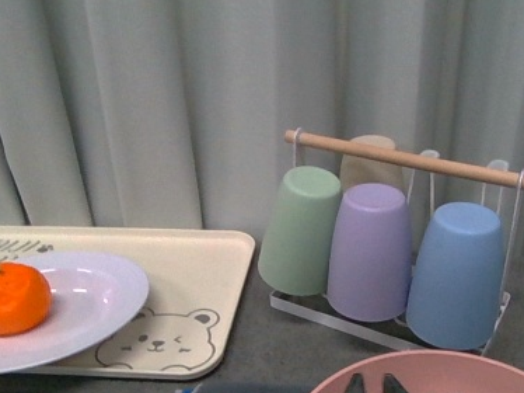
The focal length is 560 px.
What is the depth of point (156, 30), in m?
0.590
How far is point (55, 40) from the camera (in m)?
0.629
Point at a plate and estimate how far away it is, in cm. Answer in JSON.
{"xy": [98, 289], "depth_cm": 61.8}
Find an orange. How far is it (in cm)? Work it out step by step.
Location: (9, 294)
Opposite edges: (7, 263), (7, 334)
Size in pixels = 334 − 263 = 71 px
True size ≈ 7.2 cm
Depth = focal length × true size / size in pixels = 560 × 7.2 / 71 = 56.8 cm
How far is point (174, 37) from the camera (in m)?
0.605
